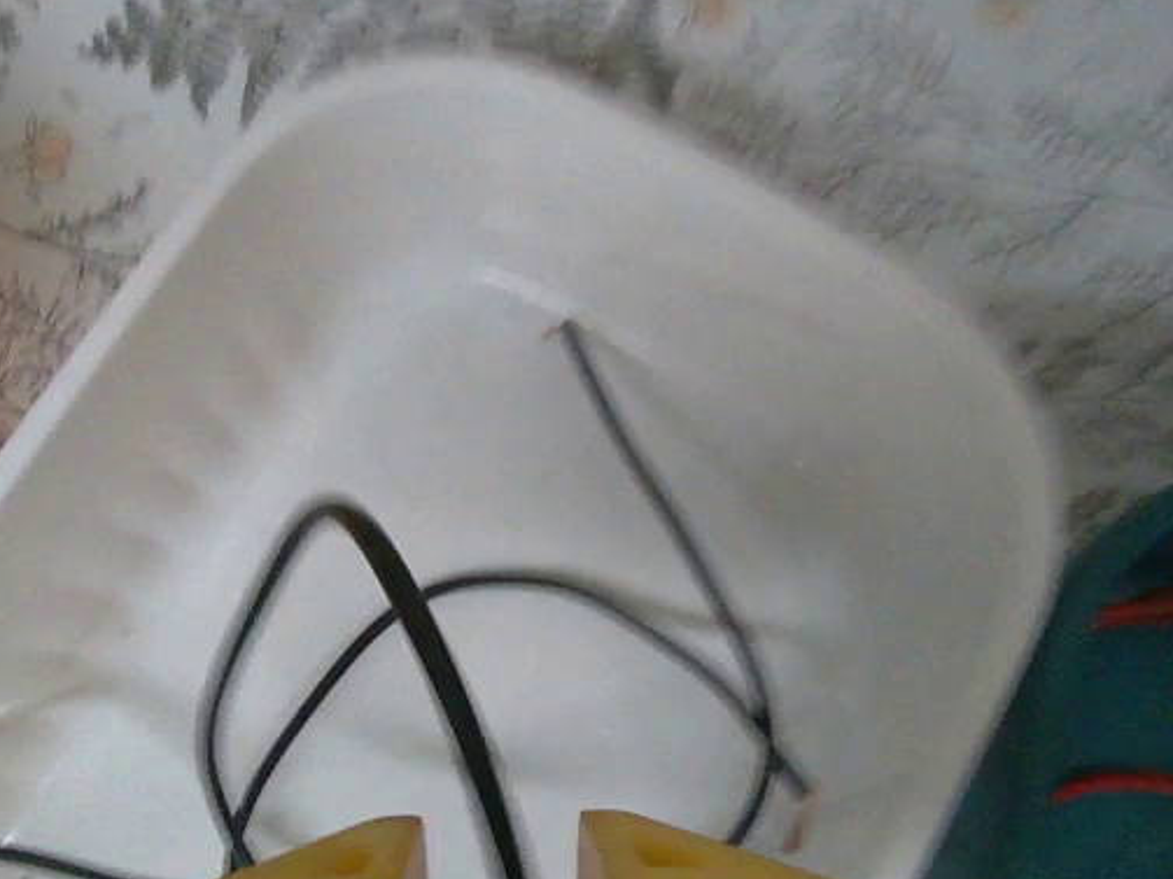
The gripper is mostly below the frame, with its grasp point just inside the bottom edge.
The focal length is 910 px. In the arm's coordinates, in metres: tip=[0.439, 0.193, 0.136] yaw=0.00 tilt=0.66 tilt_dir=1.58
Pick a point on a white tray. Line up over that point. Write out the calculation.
White tray: pixel (859, 490)
Where the gripper would land: (503, 781)
Gap right in the picture ~ 0.077 m
Gap up in the picture ~ 0.060 m
Picture right, in the arm's axes = (cos(yaw), sin(yaw)) = (cos(0.00), sin(0.00)) = (1.000, 0.000)
Picture up, in the arm's axes = (-sin(yaw), cos(yaw)) = (0.000, 1.000)
Move = gap right * picture right + gap up * picture up = 0.077 * (1.000, 0.000) + 0.060 * (0.000, 1.000) = (0.077, 0.060) m
Target = tip + move = (0.439, 0.193) + (0.077, 0.060) = (0.516, 0.253) m
Length of the move = sqrt(0.077**2 + 0.060**2) = 0.098 m
Lined up before the move (within 0.02 m)? 0.098 >= 0.02, so no
